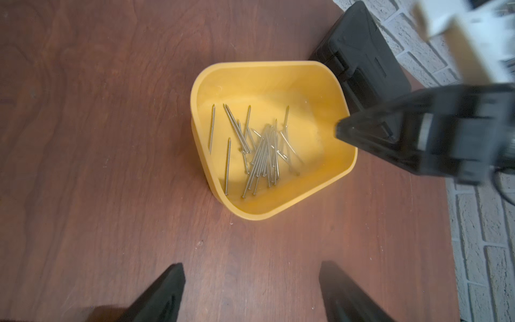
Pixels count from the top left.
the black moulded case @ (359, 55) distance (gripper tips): 0.388 m
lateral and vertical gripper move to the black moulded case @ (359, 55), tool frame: right: 0.196 m, then up: 0.108 m
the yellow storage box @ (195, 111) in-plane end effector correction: left: 0.058 m, then up: 0.052 m
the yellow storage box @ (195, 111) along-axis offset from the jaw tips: 0.123 m
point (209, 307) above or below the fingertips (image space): below
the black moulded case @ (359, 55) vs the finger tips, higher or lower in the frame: higher
